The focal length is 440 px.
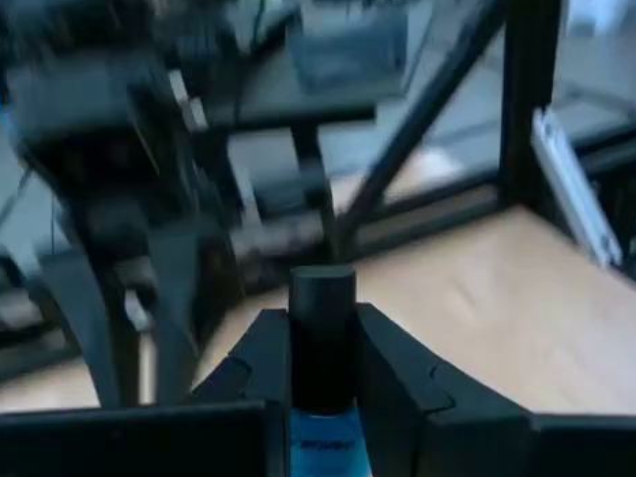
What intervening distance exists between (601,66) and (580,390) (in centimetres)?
307.7

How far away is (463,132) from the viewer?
8.030 ft

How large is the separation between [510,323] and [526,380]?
5.5 cm

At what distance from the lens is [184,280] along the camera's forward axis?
0.17 m

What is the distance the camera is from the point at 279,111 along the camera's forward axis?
710 mm

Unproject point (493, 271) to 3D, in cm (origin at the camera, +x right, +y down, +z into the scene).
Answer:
(16.4, 3.1, 42.6)

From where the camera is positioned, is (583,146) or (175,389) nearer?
(175,389)

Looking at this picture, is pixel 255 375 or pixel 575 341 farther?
pixel 575 341

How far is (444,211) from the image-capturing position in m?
0.49

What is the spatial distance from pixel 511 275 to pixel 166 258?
13.59 inches

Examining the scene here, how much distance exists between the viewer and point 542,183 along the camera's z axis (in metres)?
0.48

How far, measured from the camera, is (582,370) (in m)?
0.33

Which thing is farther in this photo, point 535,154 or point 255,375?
point 535,154

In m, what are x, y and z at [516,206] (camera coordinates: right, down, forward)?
(0.215, -0.035, 0.497)

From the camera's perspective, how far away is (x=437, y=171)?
0.57 m

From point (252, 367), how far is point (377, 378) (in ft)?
0.08

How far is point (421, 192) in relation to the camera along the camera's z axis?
0.52 metres

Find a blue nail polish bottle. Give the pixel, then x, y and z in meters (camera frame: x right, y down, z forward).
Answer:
(319, 436), at (0.000, 0.042, 0.092)
